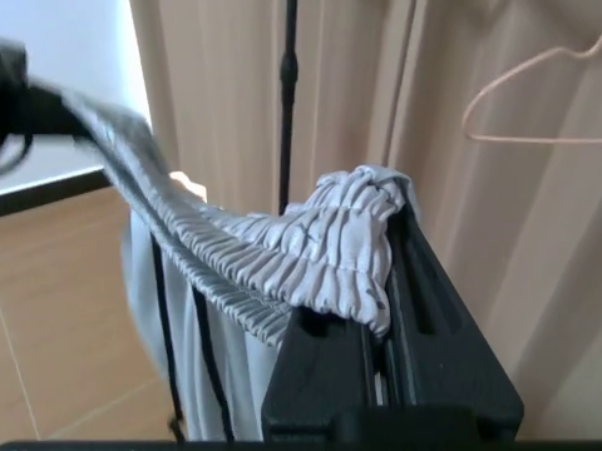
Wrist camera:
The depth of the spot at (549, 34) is 51 cm.
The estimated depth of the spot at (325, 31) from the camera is 75 cm.
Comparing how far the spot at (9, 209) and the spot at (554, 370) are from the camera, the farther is the spot at (9, 209).
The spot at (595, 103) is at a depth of 51 cm.
